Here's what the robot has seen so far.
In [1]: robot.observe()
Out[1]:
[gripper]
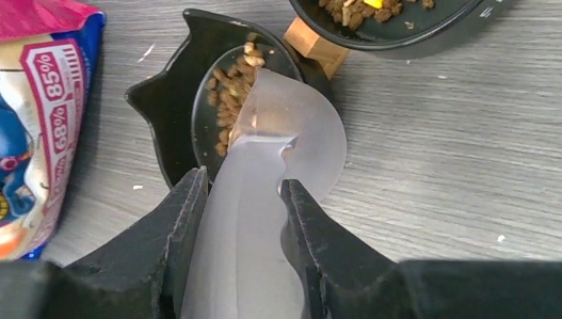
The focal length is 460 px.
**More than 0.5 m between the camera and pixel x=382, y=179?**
no

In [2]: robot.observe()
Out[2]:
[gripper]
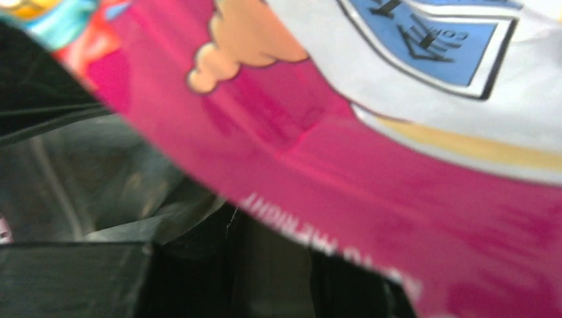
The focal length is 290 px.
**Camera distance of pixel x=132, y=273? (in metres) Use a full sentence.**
Pixel x=132, y=273 has a depth from the camera of 0.035 m.

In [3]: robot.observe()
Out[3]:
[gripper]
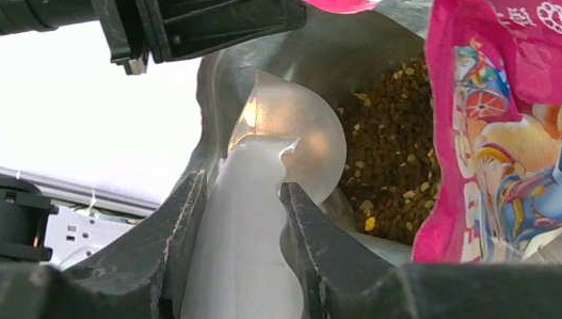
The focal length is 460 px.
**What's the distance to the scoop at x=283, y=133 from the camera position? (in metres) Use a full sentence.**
In this image, the depth of the scoop at x=283, y=133 is roughly 0.177 m.

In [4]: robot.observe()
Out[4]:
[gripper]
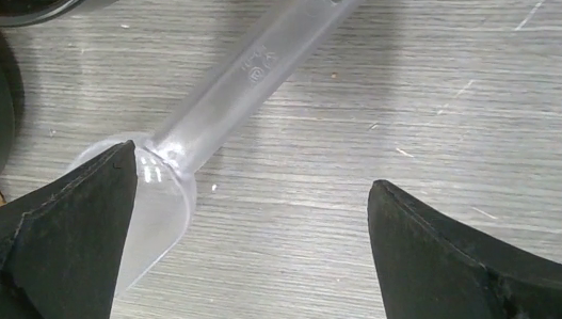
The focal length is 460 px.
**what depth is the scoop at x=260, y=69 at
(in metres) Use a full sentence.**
The estimated depth of the scoop at x=260, y=69 from the camera is 0.197 m.

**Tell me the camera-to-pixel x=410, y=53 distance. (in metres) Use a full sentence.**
Pixel x=410, y=53 is at a depth of 0.198 m.

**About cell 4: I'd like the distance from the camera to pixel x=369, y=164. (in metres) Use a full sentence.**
The distance between the lens and pixel x=369, y=164 is 0.220 m.

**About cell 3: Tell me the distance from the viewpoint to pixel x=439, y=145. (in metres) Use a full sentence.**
Pixel x=439, y=145 has a depth from the camera of 0.178 m.

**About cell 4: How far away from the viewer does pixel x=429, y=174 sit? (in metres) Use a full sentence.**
The distance from the camera to pixel x=429, y=174 is 0.217 m.

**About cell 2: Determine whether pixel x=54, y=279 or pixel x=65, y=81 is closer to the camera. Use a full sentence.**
Checking pixel x=54, y=279 against pixel x=65, y=81, the one with less depth is pixel x=54, y=279.

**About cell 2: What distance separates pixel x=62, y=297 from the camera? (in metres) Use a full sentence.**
The distance from the camera to pixel x=62, y=297 is 0.030 m.

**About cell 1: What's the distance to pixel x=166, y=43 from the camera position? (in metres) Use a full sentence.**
Relative to the camera, pixel x=166, y=43 sits at a depth of 0.388 m.

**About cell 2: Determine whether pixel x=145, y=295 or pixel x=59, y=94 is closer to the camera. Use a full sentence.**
Between pixel x=145, y=295 and pixel x=59, y=94, the lens is nearest to pixel x=145, y=295.

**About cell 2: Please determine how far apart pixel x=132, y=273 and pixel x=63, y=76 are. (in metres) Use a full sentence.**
The actual distance between pixel x=132, y=273 and pixel x=63, y=76 is close to 0.054 m.

